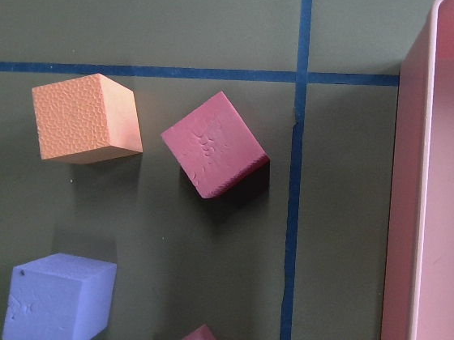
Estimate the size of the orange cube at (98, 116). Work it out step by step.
True size ~ 8.1 cm
Opposite edges: (38, 127), (135, 111)
Size in the image = sqrt((135 - 38)**2 + (127 - 111)**2) = 98 px
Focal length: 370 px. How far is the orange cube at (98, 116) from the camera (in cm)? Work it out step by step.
Depth = focal length * true size / size in the image = 370 * 8.1 / 98 = 30.6 cm
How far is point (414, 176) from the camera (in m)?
0.251
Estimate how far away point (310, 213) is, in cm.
33.8
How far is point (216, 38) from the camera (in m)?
0.354
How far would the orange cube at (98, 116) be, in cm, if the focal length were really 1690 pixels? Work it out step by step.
Depth = focal length * true size / size in the image = 1690 * 8.1 / 98 = 139.7 cm
